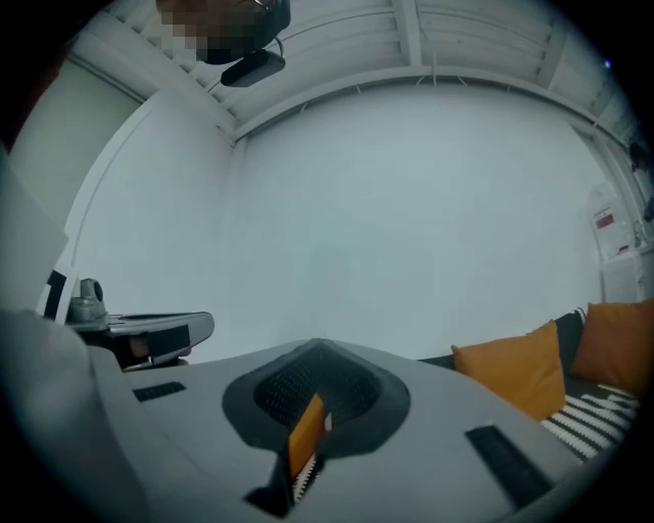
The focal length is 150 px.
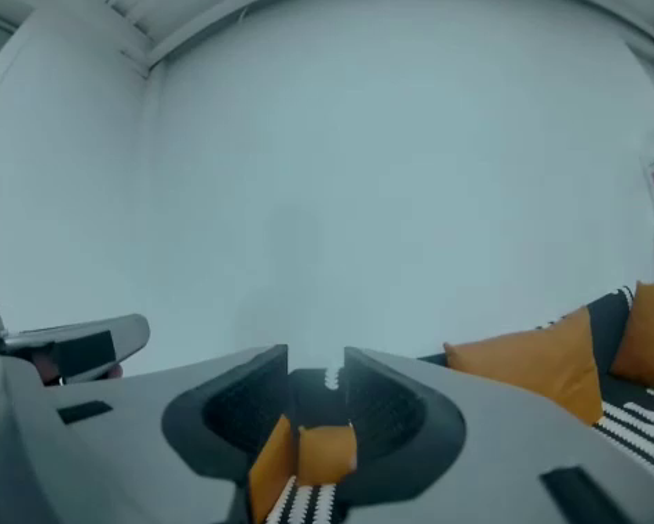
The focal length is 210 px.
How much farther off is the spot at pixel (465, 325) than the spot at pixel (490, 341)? 4.7in
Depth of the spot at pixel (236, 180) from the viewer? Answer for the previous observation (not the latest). 46.7in
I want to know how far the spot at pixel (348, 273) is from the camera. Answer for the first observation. 27.8in
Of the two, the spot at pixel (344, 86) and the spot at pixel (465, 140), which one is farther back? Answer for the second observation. the spot at pixel (344, 86)
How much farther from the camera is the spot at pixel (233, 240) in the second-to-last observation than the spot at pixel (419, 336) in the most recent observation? 15.3in
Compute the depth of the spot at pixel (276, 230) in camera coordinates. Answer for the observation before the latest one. 35.9in
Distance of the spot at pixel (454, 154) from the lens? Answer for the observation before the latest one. 25.5in
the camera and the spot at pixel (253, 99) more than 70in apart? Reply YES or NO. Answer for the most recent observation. NO
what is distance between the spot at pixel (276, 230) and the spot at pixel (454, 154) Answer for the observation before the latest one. 46.9in
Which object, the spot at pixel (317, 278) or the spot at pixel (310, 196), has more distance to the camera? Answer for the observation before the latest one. the spot at pixel (310, 196)
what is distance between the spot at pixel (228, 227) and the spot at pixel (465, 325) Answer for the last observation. 37.3in
